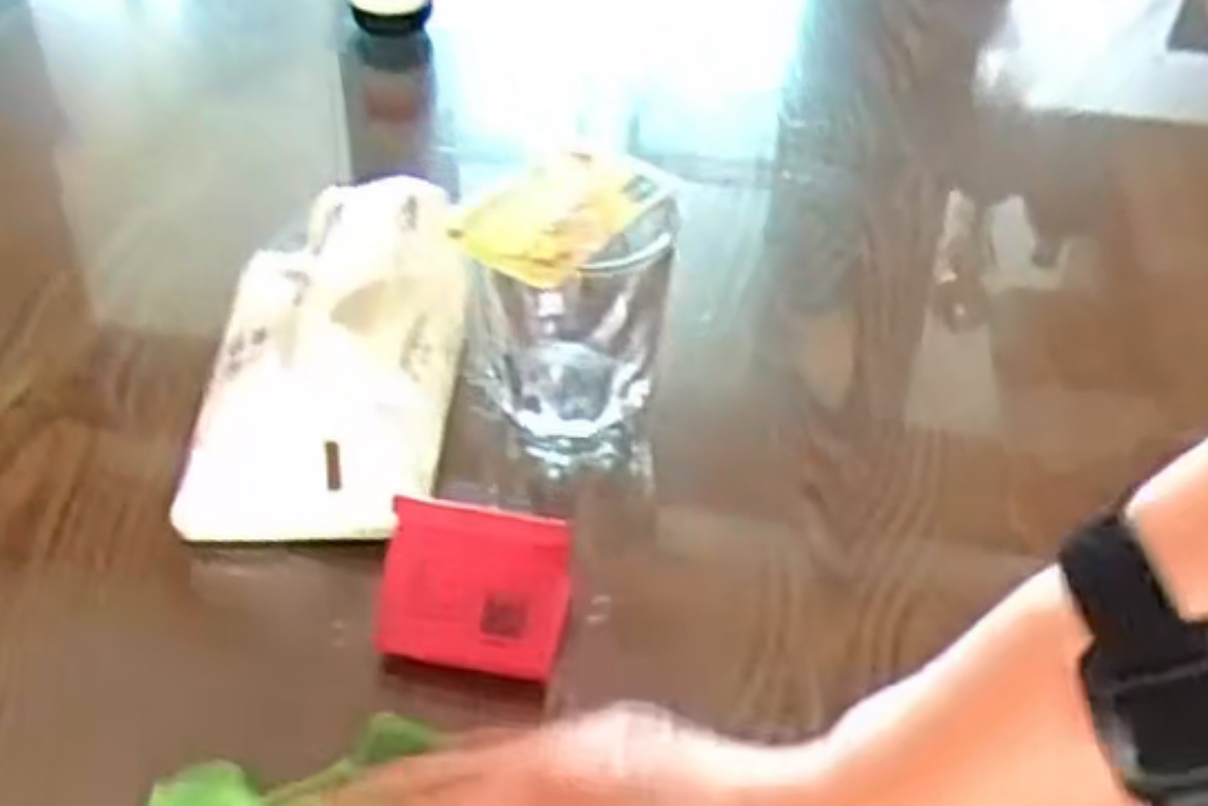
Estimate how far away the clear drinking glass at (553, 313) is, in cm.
55.8
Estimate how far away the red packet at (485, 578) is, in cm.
47.6
